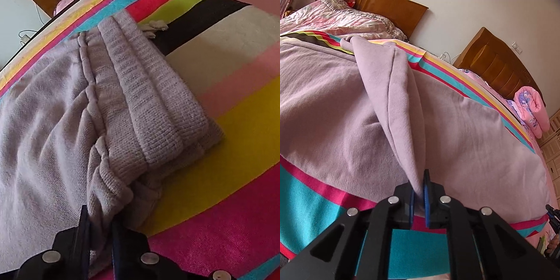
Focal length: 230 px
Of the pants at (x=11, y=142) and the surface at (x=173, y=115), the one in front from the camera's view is the surface at (x=173, y=115).
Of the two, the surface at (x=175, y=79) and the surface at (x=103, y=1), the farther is the surface at (x=103, y=1).
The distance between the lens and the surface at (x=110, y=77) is 15.6 centimeters.
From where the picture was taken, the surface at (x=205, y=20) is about 19.1 centimeters away.
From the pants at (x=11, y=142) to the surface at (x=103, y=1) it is 30.6 centimeters.
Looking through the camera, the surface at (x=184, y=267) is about 10.4 centimeters away.
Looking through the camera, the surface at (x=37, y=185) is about 14.3 centimeters away.
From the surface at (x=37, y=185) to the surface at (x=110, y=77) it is 9.0 centimeters.
